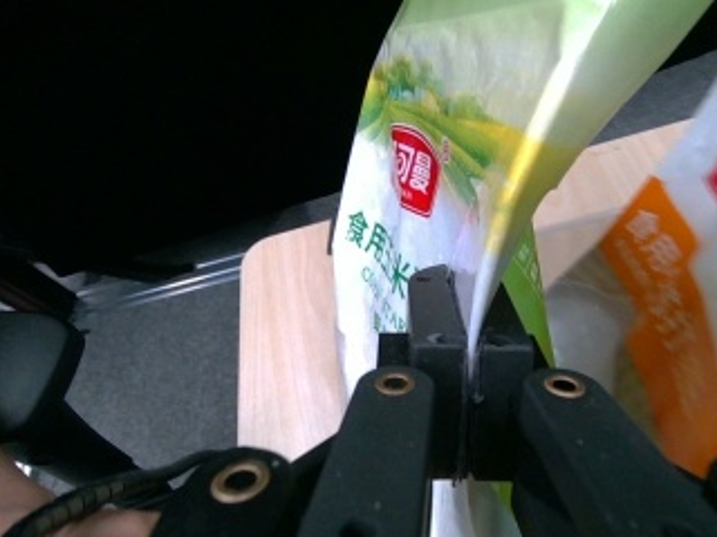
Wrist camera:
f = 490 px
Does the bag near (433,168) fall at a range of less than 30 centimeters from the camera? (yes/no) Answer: yes
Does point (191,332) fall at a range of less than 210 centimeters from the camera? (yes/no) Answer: yes
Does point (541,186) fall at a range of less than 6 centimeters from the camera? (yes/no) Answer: no
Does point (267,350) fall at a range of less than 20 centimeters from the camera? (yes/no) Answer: no
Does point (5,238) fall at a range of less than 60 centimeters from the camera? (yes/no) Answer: no
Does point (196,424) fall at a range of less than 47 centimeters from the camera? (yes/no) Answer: no
